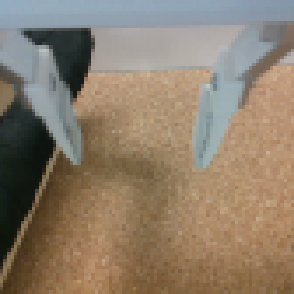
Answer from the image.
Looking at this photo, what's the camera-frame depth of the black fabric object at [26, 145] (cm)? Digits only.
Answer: 17.8
